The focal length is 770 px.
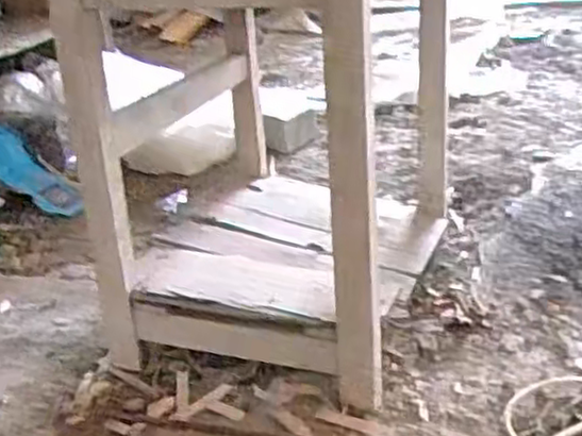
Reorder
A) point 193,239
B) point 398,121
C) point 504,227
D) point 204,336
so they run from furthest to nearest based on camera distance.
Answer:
1. point 398,121
2. point 504,227
3. point 193,239
4. point 204,336

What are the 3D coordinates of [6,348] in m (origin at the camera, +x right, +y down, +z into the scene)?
(-0.507, 0.232, 1.386)

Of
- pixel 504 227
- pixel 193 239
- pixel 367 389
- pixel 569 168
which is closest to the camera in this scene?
pixel 367 389

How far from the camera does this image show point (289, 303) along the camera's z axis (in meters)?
1.177

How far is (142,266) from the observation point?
124.2 centimetres

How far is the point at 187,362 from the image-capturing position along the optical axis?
4.103ft

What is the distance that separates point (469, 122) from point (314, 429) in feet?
4.555

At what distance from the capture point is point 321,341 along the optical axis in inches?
44.29

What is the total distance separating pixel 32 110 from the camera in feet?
7.006

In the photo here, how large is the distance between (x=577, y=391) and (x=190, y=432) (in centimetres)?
55.9

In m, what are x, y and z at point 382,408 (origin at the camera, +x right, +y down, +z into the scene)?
(0.133, 0.277, 1.125)

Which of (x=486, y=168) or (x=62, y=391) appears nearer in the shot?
(x=62, y=391)

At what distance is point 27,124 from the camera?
2122 millimetres

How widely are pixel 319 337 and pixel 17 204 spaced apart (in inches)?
39.63

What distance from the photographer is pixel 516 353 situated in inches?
48.35

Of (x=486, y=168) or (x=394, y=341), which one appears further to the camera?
(x=486, y=168)

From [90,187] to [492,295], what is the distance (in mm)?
719

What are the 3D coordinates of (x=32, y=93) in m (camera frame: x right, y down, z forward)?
(-0.715, -0.346, 2.136)

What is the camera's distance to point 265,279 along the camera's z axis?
1.277 meters

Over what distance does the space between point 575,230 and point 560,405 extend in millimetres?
559

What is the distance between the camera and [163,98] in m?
1.265

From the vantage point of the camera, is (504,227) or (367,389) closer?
(367,389)

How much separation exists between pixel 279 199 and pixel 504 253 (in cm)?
45.8
